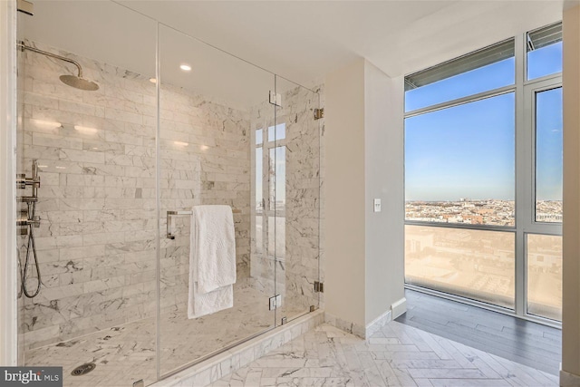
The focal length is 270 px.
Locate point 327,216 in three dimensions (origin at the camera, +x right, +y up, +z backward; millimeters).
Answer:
(374, -225, -2645)

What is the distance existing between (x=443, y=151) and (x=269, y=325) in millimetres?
2925

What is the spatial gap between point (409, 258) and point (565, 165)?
92.6 inches

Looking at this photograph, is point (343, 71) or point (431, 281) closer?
point (343, 71)

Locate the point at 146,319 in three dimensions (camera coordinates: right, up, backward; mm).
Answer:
(-1280, -1123, -2371)

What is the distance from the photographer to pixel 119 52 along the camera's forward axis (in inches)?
85.8

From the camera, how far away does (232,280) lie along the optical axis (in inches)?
84.1

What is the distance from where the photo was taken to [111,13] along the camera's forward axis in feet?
5.93

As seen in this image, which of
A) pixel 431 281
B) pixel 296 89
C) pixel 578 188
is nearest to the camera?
pixel 578 188

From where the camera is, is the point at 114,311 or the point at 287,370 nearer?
the point at 287,370

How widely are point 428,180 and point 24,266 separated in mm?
4119

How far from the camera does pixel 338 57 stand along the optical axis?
7.75 feet

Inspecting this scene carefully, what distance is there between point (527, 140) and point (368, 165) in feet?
5.76

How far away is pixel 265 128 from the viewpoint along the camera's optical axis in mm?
2414

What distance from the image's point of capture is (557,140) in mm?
2562

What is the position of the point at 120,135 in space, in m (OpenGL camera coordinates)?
(-1.60, 0.55, -2.51)

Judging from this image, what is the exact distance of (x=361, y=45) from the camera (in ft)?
7.13

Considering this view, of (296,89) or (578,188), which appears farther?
(296,89)

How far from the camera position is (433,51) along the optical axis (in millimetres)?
2256

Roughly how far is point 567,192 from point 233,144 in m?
2.29

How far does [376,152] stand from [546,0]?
4.64 feet

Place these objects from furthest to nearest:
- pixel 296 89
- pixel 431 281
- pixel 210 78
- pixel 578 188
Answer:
pixel 431 281, pixel 296 89, pixel 210 78, pixel 578 188

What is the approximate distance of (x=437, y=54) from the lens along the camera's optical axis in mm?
2316
